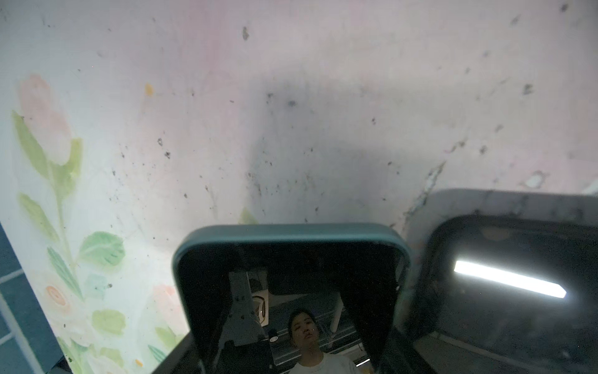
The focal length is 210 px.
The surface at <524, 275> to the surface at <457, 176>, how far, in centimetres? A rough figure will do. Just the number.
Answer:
3
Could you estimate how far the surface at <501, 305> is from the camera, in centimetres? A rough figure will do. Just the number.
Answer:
7
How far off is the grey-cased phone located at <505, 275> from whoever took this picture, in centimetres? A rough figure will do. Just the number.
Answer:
6
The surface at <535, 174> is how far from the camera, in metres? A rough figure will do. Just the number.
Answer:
0.06
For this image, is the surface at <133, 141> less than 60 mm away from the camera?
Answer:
no
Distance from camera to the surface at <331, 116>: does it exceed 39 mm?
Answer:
yes
